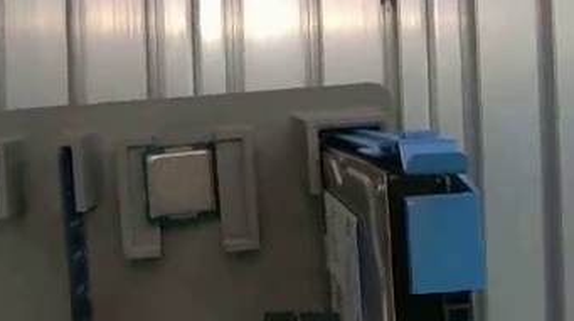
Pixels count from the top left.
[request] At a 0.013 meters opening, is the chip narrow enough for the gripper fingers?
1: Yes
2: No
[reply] 2
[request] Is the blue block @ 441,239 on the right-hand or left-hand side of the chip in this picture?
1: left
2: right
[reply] 2
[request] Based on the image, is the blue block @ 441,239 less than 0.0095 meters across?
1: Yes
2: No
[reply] 2
